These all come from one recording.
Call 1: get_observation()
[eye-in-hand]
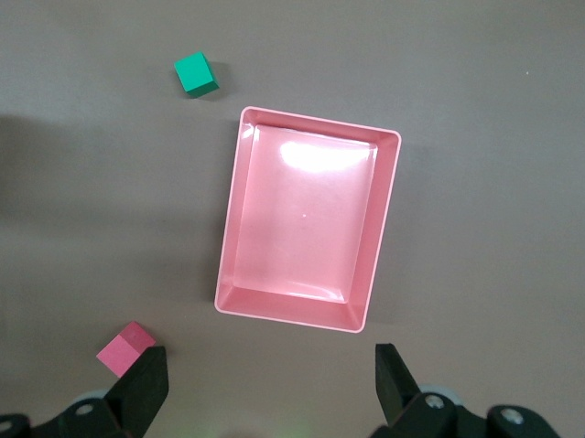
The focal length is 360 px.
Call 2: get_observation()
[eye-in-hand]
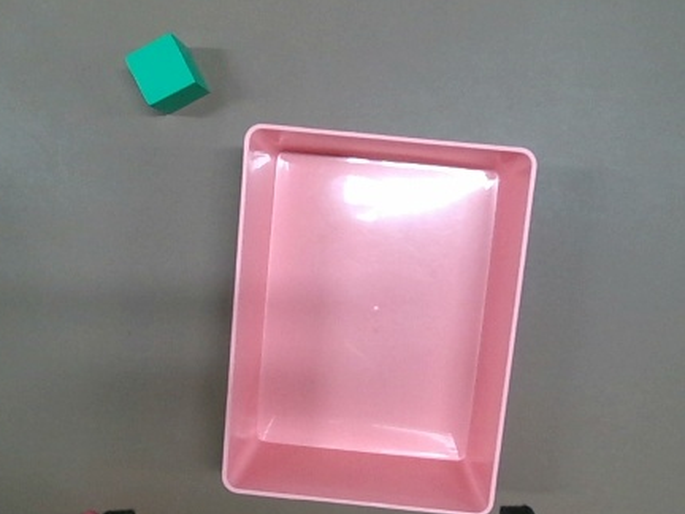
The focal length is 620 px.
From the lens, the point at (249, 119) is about 61 centimetres away.
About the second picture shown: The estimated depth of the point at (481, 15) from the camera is 59 centimetres.
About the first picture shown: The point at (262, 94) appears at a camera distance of 61 centimetres.
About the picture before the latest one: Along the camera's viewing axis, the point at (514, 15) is 59 centimetres out.
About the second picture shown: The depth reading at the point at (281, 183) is 61 centimetres.
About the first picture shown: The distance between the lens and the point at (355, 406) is 69 centimetres.
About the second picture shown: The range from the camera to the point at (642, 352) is 60 centimetres.
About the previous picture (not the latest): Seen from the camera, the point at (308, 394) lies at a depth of 69 centimetres.
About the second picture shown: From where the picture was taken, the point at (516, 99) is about 59 centimetres away.
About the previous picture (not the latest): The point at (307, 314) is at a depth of 60 centimetres.
